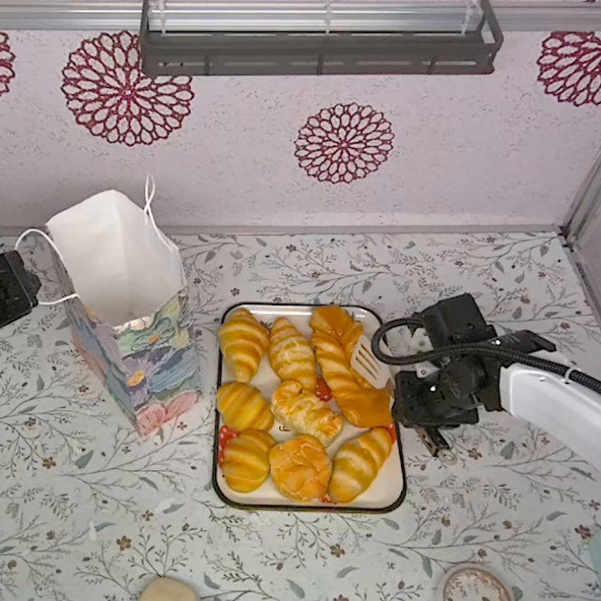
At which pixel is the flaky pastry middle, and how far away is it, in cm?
(304, 412), 95.3 cm
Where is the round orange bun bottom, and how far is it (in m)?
(300, 466), 0.892 m
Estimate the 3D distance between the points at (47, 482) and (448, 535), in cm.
55.1
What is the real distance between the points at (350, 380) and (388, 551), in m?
0.240
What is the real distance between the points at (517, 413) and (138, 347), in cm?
42.7
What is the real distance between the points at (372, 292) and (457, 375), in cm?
47.9
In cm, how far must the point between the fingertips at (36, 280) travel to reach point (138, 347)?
14.6
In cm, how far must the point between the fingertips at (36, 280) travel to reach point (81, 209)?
14.8
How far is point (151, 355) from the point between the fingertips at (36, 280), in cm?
17.0
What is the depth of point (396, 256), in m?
1.208
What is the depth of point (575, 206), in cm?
124.1
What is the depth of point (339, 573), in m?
0.855
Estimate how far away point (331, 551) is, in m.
0.877
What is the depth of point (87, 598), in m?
0.836
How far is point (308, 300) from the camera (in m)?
1.143
